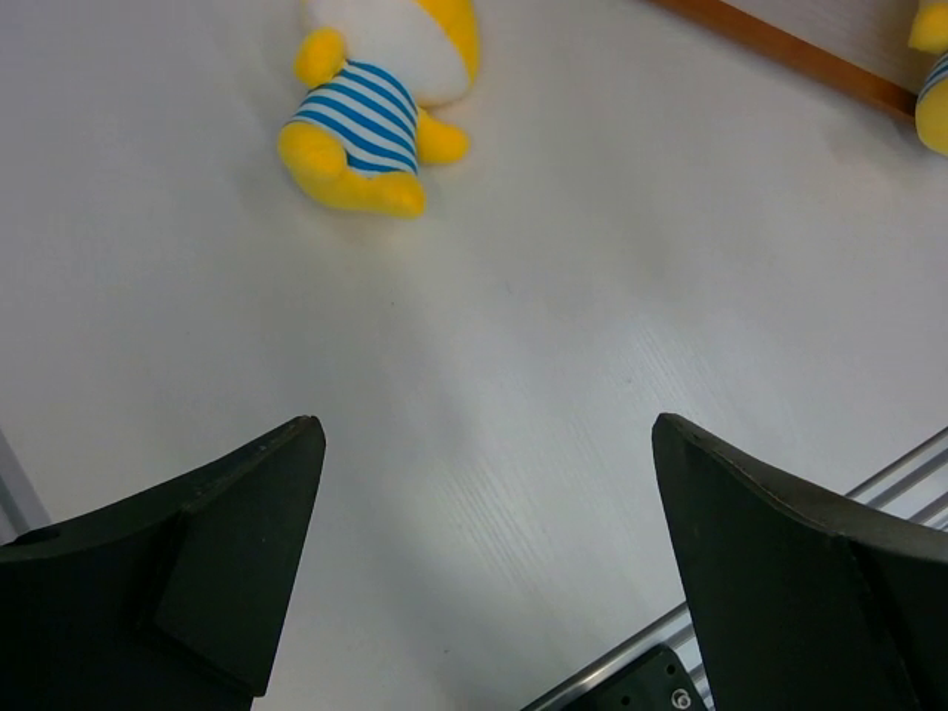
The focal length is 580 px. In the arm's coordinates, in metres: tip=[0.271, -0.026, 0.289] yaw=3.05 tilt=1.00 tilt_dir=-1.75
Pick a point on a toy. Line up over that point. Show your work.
Toy: at (376, 59)
Going straight down, the gripper lands at: (444, 428)
Error right in the picture ≈ -0.046 m
Error up in the picture ≈ 0.230 m
Picture right, in the arm's axes = (cos(yaw), sin(yaw)) = (cos(3.05), sin(3.05)) = (-0.996, 0.091)
Picture up, in the arm's axes = (-sin(yaw), cos(yaw)) = (-0.091, -0.996)
Move = error right × picture right + error up × picture up = -0.046 × (-0.996, 0.091) + 0.230 × (-0.091, -0.996) = (0.025, -0.233) m
New position = tip + move = (0.271, -0.026) + (0.025, -0.233) = (0.296, -0.259) m
Distance to move = √(0.025² + (-0.233)²) = 0.234 m
Lined up to begin with (within 0.02 m)? 0.234 ≥ 0.02, so no
